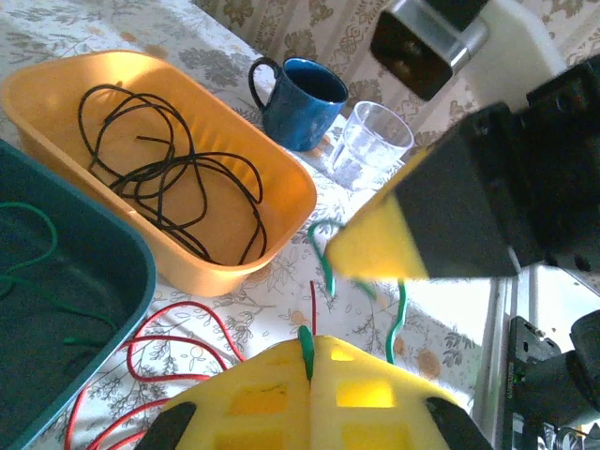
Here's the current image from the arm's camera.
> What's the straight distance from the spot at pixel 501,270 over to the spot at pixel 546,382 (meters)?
0.315
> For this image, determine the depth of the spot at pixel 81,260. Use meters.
0.265
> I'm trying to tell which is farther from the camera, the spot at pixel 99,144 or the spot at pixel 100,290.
spot at pixel 99,144
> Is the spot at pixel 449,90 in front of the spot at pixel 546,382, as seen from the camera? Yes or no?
no
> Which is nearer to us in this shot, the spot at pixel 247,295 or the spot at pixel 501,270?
spot at pixel 501,270
